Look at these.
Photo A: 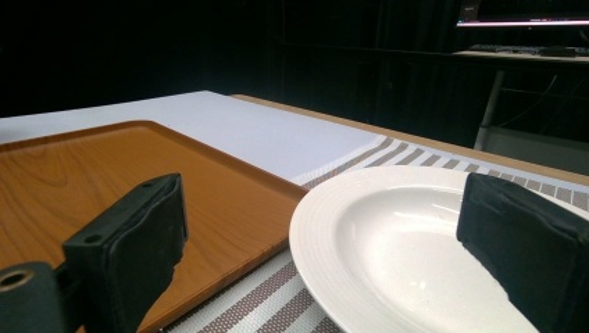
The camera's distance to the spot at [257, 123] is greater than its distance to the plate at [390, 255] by 30.0 cm.
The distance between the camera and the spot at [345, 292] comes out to 15.0 cm.
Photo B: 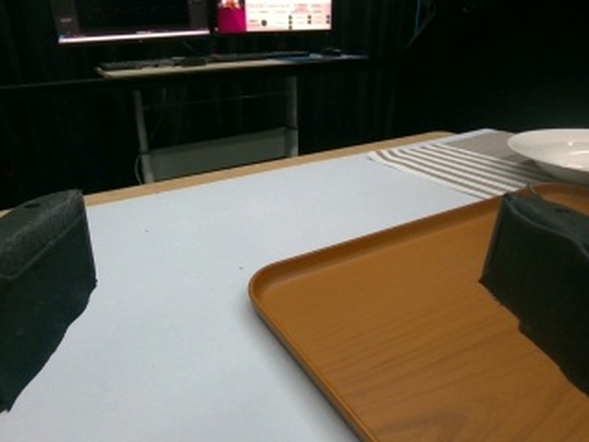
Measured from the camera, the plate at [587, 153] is 55.3 cm away.
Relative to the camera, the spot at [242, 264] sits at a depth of 32.1 cm.
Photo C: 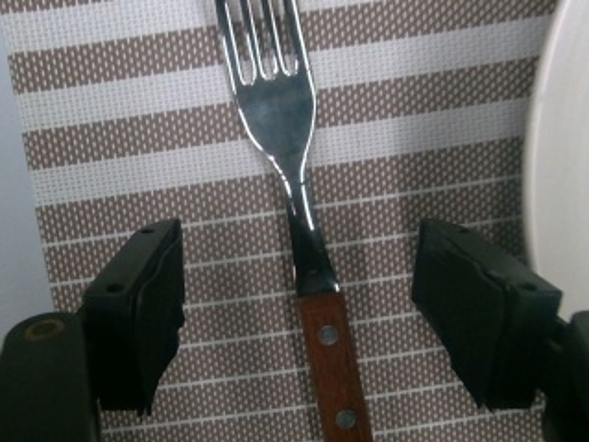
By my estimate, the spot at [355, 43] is 12.0 cm from the camera.
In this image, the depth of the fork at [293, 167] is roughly 12.0 cm.
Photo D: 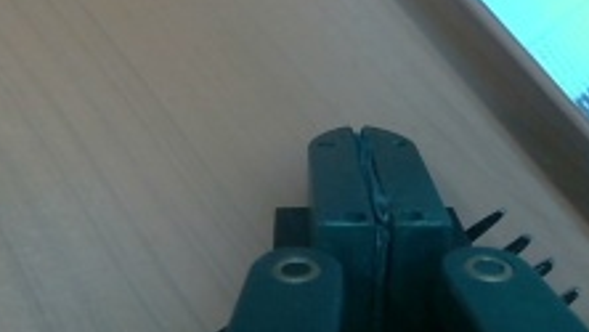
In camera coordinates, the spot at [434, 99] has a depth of 12.2 cm.
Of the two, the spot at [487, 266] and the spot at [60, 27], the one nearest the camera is the spot at [487, 266].
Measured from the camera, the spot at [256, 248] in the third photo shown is 12.5 cm away.
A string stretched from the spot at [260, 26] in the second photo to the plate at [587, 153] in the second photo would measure 141.6 cm.
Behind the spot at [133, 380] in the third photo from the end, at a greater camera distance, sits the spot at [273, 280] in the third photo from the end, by 8.0 cm.
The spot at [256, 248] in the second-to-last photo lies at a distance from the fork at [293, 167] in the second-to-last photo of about 2.8 cm.
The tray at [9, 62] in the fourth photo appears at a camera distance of 12.2 cm.
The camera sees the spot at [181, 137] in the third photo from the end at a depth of 183.2 cm.
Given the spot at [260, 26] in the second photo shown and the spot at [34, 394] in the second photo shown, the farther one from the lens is the spot at [260, 26] in the second photo shown.
